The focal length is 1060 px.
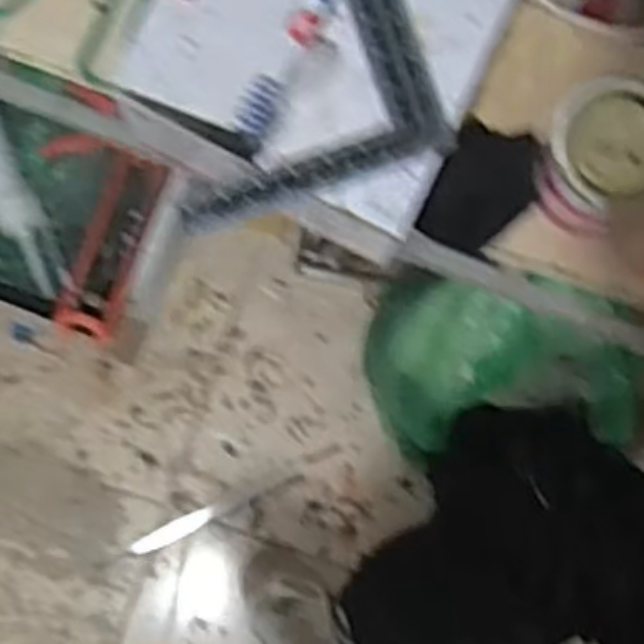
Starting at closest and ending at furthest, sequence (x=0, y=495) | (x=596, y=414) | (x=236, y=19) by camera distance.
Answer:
(x=236, y=19)
(x=596, y=414)
(x=0, y=495)

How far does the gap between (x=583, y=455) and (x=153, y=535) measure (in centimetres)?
56.6

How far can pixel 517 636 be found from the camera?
1338 millimetres

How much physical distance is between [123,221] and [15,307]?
7.67 inches

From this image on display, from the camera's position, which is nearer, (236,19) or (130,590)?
(236,19)

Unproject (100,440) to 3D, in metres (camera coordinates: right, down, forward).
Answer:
(-0.286, 0.155, 1.389)

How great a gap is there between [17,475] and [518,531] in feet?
2.132

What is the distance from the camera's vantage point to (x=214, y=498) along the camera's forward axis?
139.8cm

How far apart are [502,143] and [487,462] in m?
0.542

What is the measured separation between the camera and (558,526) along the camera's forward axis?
1283 mm

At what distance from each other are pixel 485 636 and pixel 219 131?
869mm

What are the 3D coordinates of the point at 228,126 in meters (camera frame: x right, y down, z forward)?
(-0.062, -0.129, 0.719)

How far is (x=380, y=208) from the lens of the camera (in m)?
0.736

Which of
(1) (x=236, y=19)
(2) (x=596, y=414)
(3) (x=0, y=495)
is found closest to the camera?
(1) (x=236, y=19)

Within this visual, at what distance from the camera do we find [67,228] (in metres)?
1.346

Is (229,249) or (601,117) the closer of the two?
(601,117)

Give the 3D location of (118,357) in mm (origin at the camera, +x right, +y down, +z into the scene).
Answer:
(-261, 47, 1383)

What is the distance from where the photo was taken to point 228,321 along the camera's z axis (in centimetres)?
141.2

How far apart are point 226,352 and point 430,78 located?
2.388ft

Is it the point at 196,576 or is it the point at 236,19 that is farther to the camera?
the point at 196,576

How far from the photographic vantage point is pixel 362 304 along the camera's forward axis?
1.388 meters

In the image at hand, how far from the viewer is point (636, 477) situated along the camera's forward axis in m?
1.289

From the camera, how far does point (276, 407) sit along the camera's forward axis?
4.621 ft
